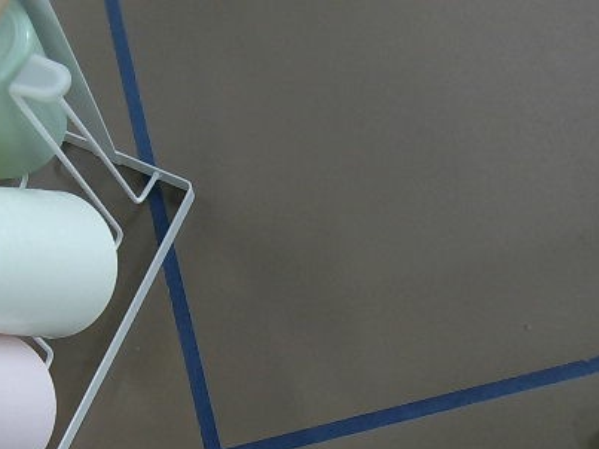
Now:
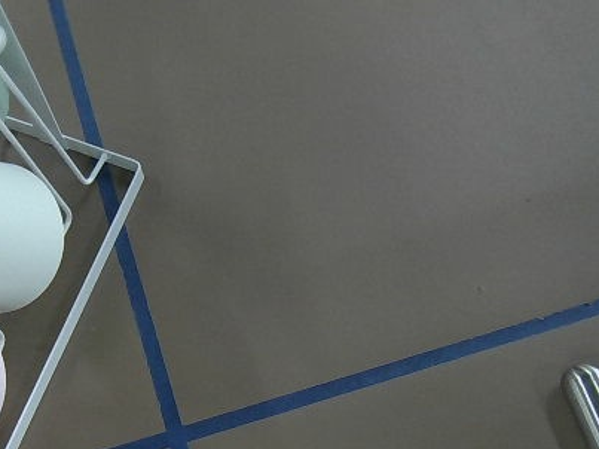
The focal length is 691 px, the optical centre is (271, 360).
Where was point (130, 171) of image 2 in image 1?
[181, 190]
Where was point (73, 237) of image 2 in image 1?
[123, 255]
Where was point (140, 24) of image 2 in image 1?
[198, 38]
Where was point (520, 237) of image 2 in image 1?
[571, 275]
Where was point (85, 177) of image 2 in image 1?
[136, 196]
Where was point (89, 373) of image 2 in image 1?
[133, 392]
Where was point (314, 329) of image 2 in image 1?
[356, 359]
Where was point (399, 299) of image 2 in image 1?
[443, 333]
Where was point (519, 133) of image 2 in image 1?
[576, 166]
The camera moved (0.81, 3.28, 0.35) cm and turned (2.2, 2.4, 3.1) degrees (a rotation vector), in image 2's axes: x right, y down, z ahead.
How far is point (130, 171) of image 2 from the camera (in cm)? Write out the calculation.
Match in image 1: (181, 190)
Lens distortion: small
Corrected for the turn = (181, 190) rotated by (-2.2, -2.4, -3.1) degrees = (144, 223)
Disparity in y = 223 - 171 = 52 px
Pixels from centre = 223 - 360 = -137 px
Depth = (focal length × move down - pixels from centre × move ahead) / disparity = (691 × 3.28 - (-137) × 0.35) / 52 = (2266.48 - (-47.95)) / 52 = 2314.43 / 52 = 44.5 cm
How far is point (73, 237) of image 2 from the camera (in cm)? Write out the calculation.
Match in image 1: (123, 255)
Lens distortion: small
Corrected for the turn = (123, 255) rotated by (-2.2, -2.4, -3.1) degrees = (88, 290)
Disparity in y = 290 - 237 = 53 px
Pixels from centre = 290 - 360 = -70 px
Depth = (focal length × move down - pixels from centre × move ahead) / disparity = (691 × 3.28 - (-70) × 0.35) / 53 = (2266.48 - (-24.5)) / 53 = 2290.98 / 53 = 43.2 cm
